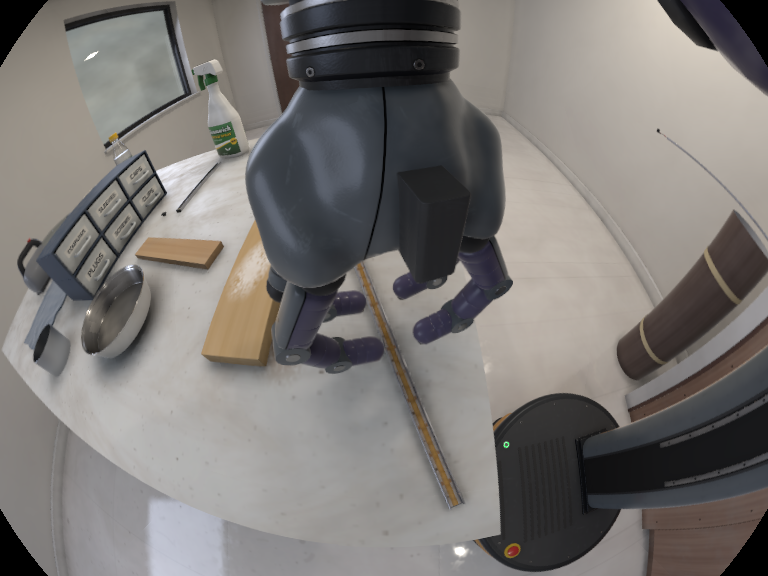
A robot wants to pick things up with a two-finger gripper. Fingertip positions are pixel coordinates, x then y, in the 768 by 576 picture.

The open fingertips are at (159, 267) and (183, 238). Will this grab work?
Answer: Yes

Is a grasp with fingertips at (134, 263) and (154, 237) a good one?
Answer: No

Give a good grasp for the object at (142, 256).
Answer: [[158, 269], [183, 236]]

